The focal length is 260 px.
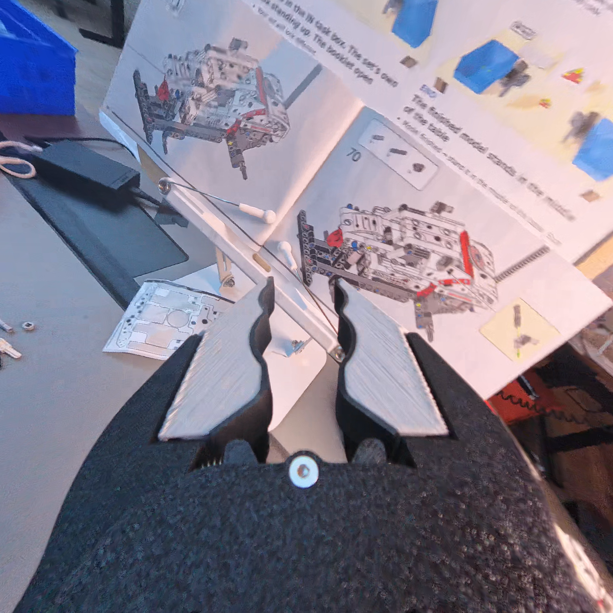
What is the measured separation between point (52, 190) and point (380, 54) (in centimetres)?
43.3

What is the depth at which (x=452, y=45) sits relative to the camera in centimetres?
15.4

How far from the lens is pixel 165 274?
35.1 cm

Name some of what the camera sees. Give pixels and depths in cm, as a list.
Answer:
- open instruction booklet (398, 252): 17.6 cm

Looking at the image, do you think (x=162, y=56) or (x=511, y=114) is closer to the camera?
(x=511, y=114)

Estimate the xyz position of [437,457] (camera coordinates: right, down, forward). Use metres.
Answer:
(0.030, 0.034, 0.058)

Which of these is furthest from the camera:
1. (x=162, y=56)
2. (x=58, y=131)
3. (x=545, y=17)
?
(x=58, y=131)

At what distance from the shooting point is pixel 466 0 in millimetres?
150

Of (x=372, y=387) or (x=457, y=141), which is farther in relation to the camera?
(x=457, y=141)

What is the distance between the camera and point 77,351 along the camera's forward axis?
0.825ft

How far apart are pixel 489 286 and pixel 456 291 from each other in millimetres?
19

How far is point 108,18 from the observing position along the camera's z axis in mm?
2516

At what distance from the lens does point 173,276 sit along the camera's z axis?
0.354 m

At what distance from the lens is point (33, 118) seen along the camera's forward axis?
0.410 metres

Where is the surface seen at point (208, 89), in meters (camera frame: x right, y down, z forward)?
(-0.073, -0.162, 0.192)

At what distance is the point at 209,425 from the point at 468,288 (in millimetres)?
171

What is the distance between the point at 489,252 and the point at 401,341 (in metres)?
0.117

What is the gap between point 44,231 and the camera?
12.16 inches
